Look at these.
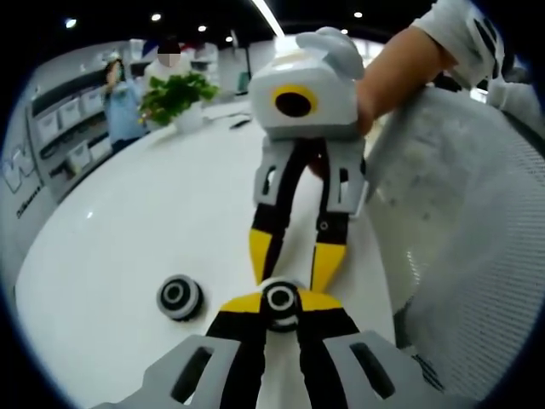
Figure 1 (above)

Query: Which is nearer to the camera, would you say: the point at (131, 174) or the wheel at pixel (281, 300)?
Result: Of the point at (131, 174) and the wheel at pixel (281, 300), the lower depth value goes to the wheel at pixel (281, 300).
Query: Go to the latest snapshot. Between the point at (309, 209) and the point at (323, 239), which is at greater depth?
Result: For the point at (309, 209) versus the point at (323, 239), the deeper object is the point at (309, 209).
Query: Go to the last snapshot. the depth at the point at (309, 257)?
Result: The point at (309, 257) sits 16.9 centimetres from the camera.
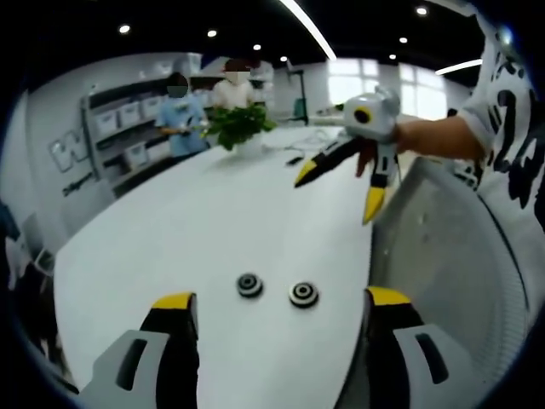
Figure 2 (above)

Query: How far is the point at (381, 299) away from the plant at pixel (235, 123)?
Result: The distance of the point at (381, 299) from the plant at pixel (235, 123) is about 87.9 centimetres.
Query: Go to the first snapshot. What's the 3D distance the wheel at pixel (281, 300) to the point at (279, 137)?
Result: A string stretched from the wheel at pixel (281, 300) to the point at (279, 137) would measure 13.1 centimetres.
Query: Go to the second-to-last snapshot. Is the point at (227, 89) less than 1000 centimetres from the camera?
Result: Yes
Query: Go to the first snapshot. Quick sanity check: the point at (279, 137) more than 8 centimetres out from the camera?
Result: Yes
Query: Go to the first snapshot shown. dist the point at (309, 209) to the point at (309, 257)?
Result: In the real scene, the point at (309, 209) and the point at (309, 257) are separated by 7.3 centimetres, point to point.
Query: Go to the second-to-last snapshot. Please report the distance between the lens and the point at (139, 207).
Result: The point at (139, 207) appears at a camera distance of 26.3 centimetres.
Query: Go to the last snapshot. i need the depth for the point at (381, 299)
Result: In camera coordinates, the point at (381, 299) has a depth of 8.4 centimetres.
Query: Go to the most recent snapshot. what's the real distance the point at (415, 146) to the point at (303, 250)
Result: The point at (415, 146) and the point at (303, 250) are 29.5 centimetres apart.
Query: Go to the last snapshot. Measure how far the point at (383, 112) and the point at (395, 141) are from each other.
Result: The direct distance between the point at (383, 112) and the point at (395, 141) works out to 6.1 centimetres.
